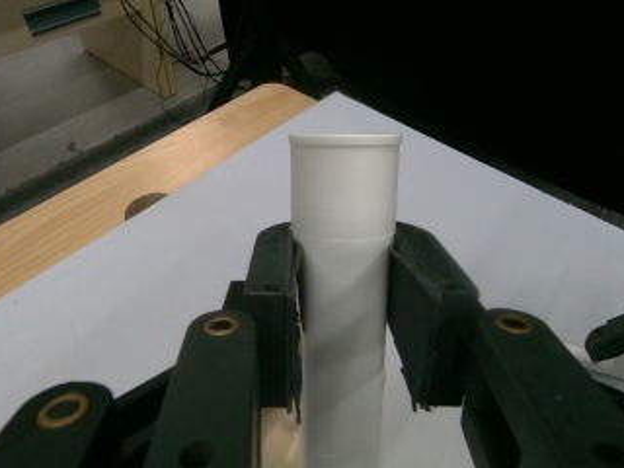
How far from the camera would you say the spot at pixel (77, 279) is? Give it in inches.
Answer:
I'd say 12.2 in.
Assess if the spot at pixel (303, 117) is at a larger distance from the camera than the spot at pixel (26, 264).
Answer:
yes
what depth is the spot at pixel (234, 199) at
Give it in inches.
Answer:
That's 14.7 in.
Less than 20 in from the camera: is that where the spot at pixel (65, 229) is?
Answer:
yes
